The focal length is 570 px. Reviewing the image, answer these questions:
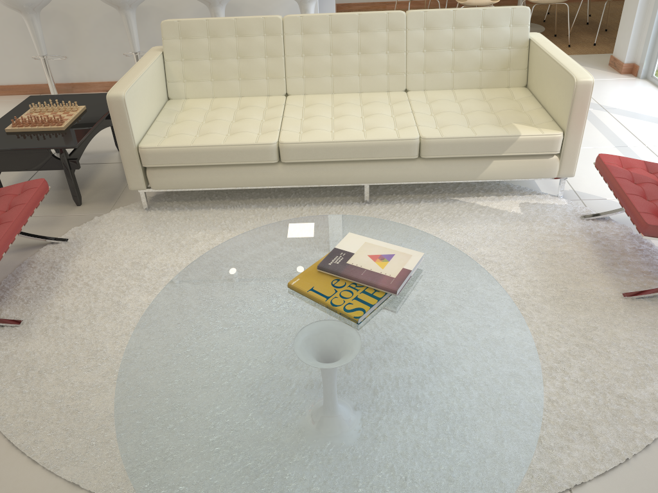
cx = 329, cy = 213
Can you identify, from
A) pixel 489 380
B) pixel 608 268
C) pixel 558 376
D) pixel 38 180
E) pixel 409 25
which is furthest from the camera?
pixel 409 25

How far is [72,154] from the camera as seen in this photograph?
342 cm

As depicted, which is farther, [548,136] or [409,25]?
[409,25]

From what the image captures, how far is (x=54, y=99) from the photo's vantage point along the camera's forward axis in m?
3.94

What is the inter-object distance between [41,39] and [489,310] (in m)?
4.41

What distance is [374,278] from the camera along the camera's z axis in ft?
6.68

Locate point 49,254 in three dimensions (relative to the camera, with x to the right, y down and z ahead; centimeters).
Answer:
(-149, 22, 304)

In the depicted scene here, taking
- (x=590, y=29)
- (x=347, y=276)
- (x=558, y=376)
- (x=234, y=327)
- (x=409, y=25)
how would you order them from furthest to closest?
(x=590, y=29) > (x=409, y=25) > (x=558, y=376) > (x=347, y=276) > (x=234, y=327)

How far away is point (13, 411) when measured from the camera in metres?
2.16

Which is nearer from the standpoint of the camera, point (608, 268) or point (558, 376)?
point (558, 376)

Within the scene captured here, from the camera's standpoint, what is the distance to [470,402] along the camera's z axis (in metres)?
1.62

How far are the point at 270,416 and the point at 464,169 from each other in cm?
202

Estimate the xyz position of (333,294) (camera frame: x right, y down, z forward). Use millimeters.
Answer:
(15, 288, 2010)

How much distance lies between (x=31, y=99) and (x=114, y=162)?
70 cm

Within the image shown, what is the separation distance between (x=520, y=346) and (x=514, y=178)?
1635mm

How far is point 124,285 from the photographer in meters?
2.79

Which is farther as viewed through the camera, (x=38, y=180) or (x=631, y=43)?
(x=631, y=43)

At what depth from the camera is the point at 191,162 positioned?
3.18 metres

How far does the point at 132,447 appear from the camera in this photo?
1.53 m

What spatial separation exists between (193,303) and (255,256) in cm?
34

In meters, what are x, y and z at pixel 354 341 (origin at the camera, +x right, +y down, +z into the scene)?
(0.08, 0.42, 1.84)

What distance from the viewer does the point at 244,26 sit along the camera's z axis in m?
3.63

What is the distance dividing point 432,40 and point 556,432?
2.50 m
